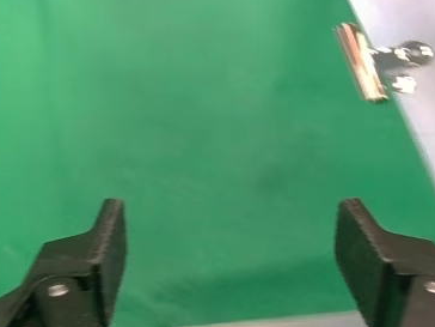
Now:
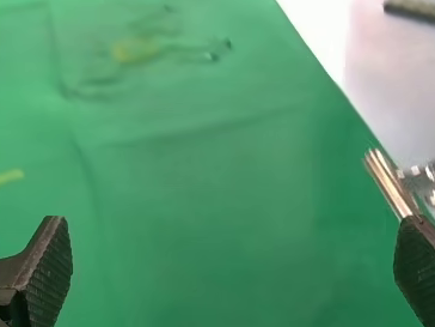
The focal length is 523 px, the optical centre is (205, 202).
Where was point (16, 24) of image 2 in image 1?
out of view
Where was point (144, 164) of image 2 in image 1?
[103, 1]
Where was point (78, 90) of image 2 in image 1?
out of view
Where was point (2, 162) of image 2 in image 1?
out of view
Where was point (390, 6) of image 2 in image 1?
out of view
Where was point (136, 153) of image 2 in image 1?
out of view
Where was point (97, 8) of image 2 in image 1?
out of view
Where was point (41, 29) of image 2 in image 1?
out of view
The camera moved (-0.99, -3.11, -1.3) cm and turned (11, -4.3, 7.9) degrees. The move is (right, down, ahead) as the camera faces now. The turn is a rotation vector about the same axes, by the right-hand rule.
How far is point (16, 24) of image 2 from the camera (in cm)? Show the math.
In image 1: out of view, so can't triangulate
Depth ≈ 56.2 cm
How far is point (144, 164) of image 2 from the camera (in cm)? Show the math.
In image 1: (103, 1)
Lens distortion: small
With the camera's turn undone = (103, 1) rotated by (-11, 4.3, -7.9) degrees = (129, 123)
Parallax in y = 123 − 164 = -41 px
Pixels from centre = 123 − 202 = -79 px
Depth = (focal length × move down − pixels from centre × move ahead) / parallax = (523 × (-3.11) − (-79) × (-1.3)) / (-41) = (-1626.53 − 102.7) / (-41) = -1729.23 / (-41) = 42.2 cm
